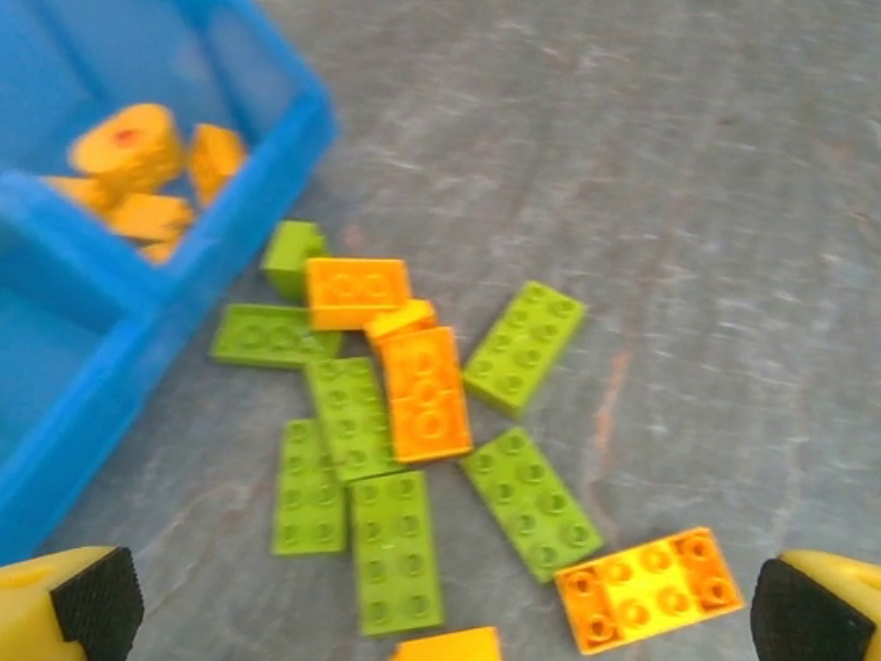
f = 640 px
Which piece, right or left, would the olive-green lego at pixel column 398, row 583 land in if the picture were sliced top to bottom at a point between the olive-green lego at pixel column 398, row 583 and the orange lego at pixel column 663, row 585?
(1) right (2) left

2

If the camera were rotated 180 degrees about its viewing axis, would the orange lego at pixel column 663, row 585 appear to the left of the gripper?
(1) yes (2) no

1

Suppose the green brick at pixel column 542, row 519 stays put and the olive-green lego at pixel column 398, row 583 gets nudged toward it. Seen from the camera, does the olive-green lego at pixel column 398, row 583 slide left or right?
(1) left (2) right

2

